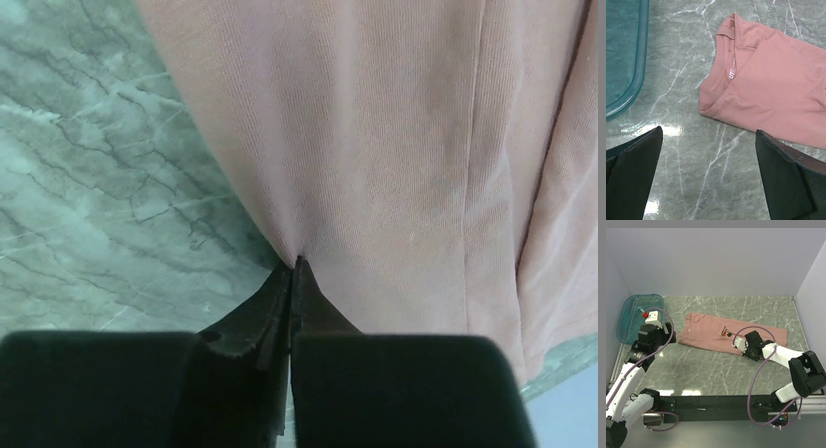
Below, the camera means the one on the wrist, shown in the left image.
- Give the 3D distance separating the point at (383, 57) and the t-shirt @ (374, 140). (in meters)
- 0.03 m
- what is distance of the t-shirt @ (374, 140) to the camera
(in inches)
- 5 in
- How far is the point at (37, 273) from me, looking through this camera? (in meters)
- 0.12 m
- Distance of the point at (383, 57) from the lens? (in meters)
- 0.11 m
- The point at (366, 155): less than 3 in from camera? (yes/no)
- no
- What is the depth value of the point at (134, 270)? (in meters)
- 0.13 m
